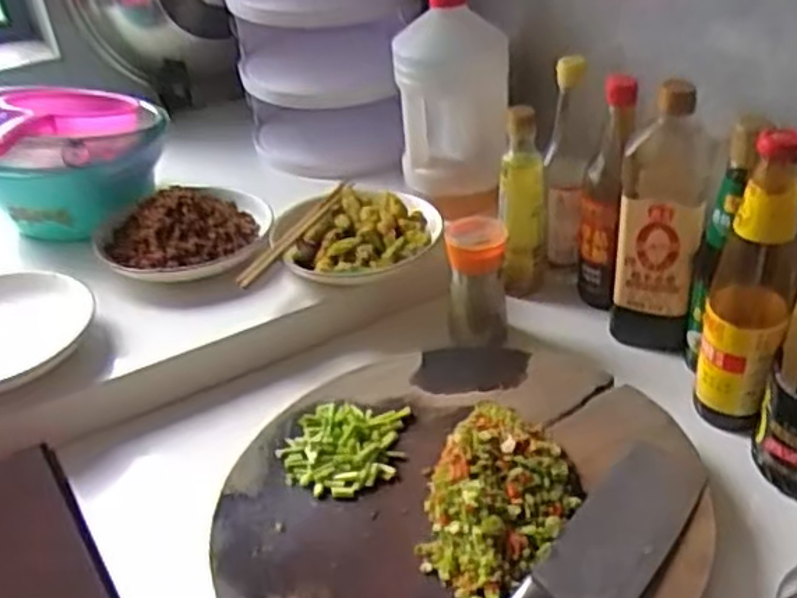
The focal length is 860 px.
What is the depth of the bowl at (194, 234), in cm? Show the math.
Edges: (93, 236), (268, 236)
Actual size ≈ 18.5 cm
Size in pixels = 268 - 93 = 175 px
Distance from the camera = focal length * actual size / size in pixels = 860 * 18.5 / 175 = 90.9 cm
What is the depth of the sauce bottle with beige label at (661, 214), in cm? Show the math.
Edges: (677, 77), (642, 348)
Actual size ≈ 26.9 cm
Size in pixels = sqrt((677 - 642)^2 + (348 - 77)^2) = 273 px
Distance from the camera = focal length * actual size / size in pixels = 860 * 26.9 / 273 = 84.7 cm
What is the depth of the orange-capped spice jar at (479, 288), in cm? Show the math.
Edges: (475, 216), (475, 347)
Actual size ≈ 13.4 cm
Size in pixels = 347 - 216 = 131 px
Distance from the camera = focal length * actual size / size in pixels = 860 * 13.4 / 131 = 88.0 cm
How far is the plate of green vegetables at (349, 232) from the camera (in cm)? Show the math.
Edges: (282, 259), (438, 212)
Actual size ≈ 17.6 cm
Size in pixels = sqrt((438 - 282)^2 + (259 - 212)^2) = 163 px
Distance from the camera = focal length * actual size / size in pixels = 860 * 17.6 / 163 = 92.9 cm
